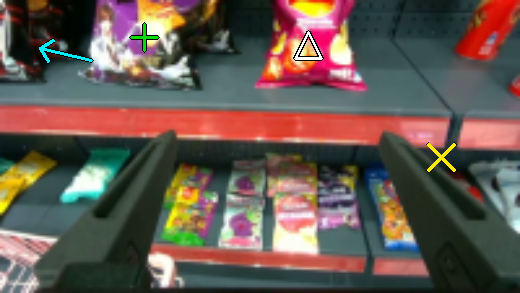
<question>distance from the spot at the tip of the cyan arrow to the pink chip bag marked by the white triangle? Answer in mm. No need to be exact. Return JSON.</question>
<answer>{"answer_mm": 497}</answer>
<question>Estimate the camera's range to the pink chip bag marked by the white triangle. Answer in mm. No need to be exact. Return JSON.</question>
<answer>{"answer_mm": 384}</answer>
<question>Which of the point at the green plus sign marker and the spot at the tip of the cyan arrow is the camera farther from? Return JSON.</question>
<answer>{"answer": "spot at the tip of the cyan arrow"}</answer>
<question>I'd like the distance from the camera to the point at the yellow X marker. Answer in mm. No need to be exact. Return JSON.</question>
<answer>{"answer_mm": 812}</answer>
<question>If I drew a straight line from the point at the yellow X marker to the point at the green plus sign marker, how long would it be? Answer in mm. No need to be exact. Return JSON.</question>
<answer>{"answer_mm": 859}</answer>
